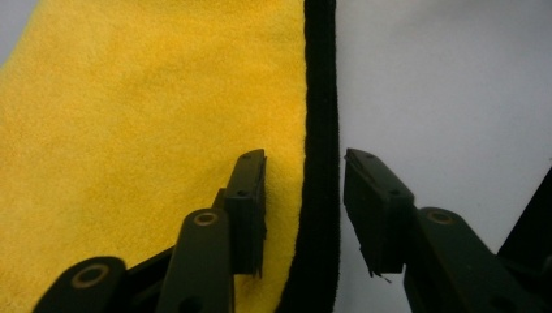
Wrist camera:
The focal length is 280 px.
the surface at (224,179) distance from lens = 11 centimeters
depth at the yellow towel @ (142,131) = 14 centimeters
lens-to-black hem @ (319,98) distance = 14 centimeters
